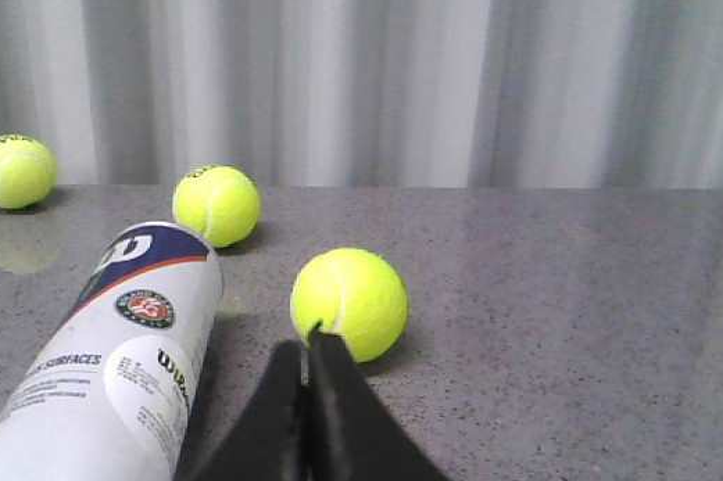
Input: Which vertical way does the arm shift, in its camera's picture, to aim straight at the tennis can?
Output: down
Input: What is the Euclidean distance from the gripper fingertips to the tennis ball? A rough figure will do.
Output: about 25 cm
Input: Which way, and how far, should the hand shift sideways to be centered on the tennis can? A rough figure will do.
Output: left: 8 cm
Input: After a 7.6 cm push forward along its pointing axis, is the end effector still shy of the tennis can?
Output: yep
